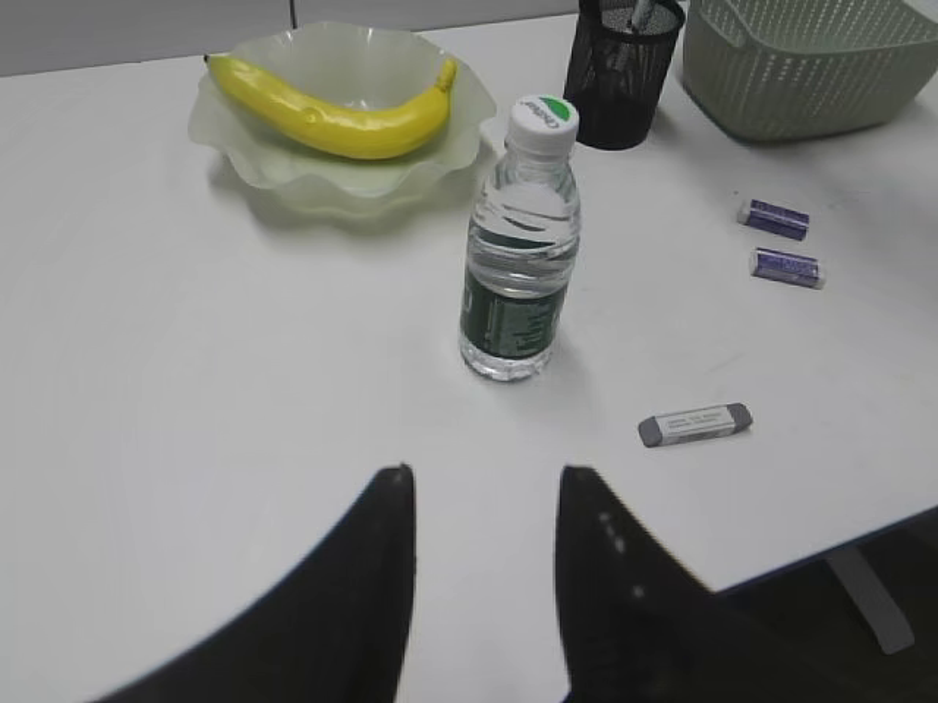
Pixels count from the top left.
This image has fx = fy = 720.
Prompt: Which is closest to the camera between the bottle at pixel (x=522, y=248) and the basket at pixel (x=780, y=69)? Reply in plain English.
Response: Of the bottle at pixel (x=522, y=248) and the basket at pixel (x=780, y=69), the shallower in depth is the bottle.

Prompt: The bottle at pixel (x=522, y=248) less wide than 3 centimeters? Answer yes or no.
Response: No

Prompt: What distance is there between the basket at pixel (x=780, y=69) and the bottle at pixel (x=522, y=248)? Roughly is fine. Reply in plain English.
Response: Straight-line distance, the basket at pixel (x=780, y=69) to the bottle at pixel (x=522, y=248): 13 inches.

